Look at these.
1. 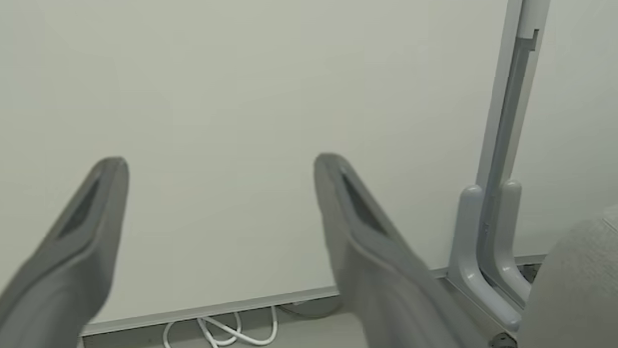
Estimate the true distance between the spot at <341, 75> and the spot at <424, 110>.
6.1 in
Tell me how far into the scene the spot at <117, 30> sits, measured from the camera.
22.6 in
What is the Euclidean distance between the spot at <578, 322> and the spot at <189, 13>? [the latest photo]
22.9 in
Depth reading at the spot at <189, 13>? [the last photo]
23.6 in
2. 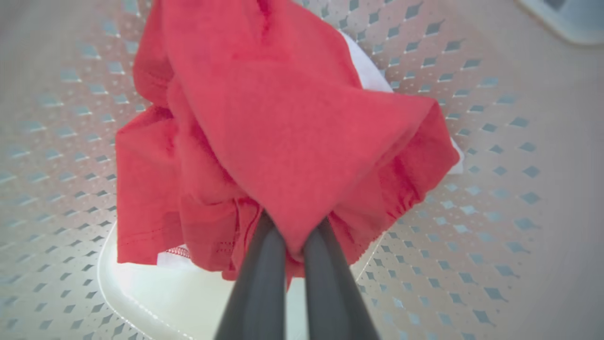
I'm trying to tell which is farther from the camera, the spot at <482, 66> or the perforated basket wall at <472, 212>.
the perforated basket wall at <472, 212>
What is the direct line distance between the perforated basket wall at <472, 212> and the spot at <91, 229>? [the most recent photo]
9.9 in
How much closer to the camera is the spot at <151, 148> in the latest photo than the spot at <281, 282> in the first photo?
26.9 in
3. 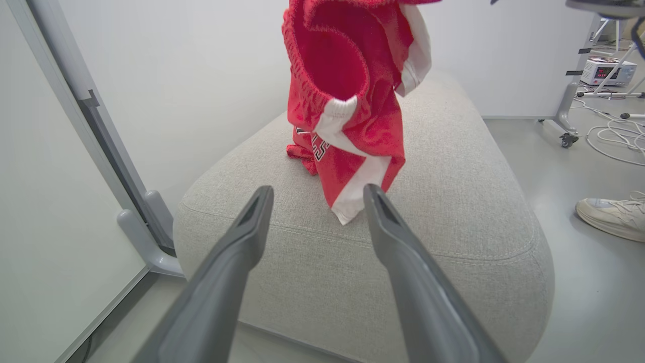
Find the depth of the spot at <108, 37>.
19.4 in
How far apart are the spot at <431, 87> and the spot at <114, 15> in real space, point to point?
32.0 in
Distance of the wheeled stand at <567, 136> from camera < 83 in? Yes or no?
yes
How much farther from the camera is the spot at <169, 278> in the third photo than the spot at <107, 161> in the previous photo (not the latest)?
20.3 in
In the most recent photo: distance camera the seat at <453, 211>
11.3 in
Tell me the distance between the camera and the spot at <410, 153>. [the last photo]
15.3 in
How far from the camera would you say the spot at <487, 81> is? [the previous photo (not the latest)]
4.0 in
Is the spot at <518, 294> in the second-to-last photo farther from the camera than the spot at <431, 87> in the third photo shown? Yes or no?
no
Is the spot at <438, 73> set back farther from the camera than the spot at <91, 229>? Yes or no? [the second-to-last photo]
no
